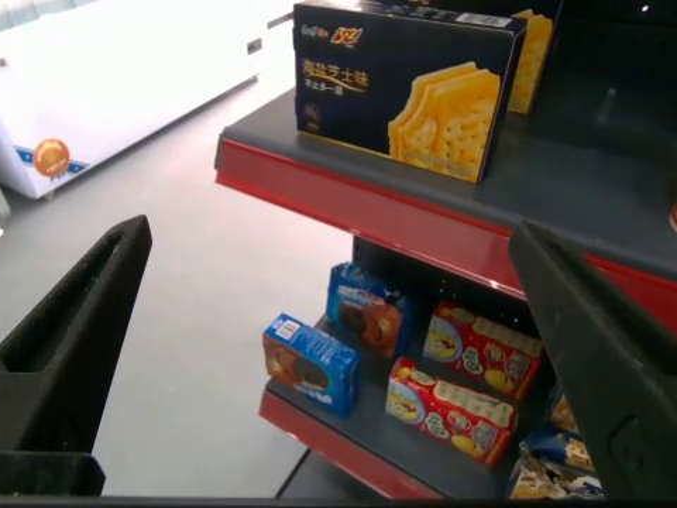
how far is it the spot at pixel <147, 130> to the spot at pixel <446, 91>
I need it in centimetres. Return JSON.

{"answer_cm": 203.4}

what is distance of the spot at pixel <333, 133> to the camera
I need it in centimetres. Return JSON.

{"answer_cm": 36.9}

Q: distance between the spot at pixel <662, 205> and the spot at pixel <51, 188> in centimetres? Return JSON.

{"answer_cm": 193.8}

